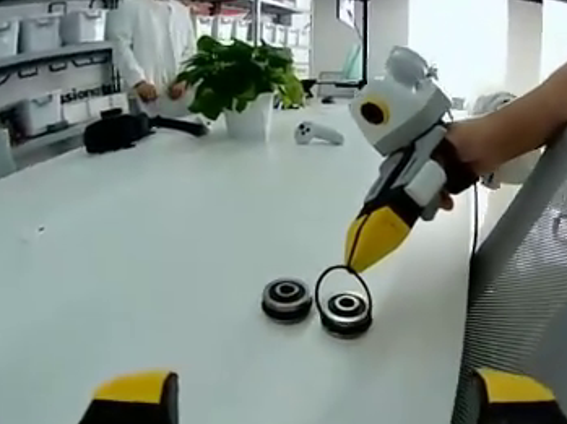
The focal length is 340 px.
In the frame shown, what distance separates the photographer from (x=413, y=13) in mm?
4620

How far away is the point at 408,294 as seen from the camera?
0.996ft

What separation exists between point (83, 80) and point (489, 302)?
10.174 ft

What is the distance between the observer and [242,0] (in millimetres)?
3332

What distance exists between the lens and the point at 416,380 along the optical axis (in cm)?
21.1

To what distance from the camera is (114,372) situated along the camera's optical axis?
226 mm

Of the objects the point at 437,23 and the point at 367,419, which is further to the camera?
the point at 437,23

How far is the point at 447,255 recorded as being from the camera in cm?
36.1

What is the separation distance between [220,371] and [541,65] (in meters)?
5.979

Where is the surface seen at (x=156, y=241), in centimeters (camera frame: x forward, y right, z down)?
(42.1, -16.4, 3.6)

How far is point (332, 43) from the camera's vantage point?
5.259m

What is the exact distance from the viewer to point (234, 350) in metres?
0.253

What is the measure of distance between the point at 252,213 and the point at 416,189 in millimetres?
294

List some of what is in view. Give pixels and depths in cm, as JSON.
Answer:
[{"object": "wheels", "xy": [286, 299], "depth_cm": 28.0}]

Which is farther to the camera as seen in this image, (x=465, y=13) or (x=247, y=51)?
(x=465, y=13)

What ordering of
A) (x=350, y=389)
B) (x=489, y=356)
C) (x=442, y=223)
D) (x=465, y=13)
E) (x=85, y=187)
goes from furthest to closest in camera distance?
1. (x=465, y=13)
2. (x=85, y=187)
3. (x=442, y=223)
4. (x=489, y=356)
5. (x=350, y=389)

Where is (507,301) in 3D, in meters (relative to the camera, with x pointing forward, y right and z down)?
(0.260, 0.204, 0.083)

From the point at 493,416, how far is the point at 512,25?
6.046 m
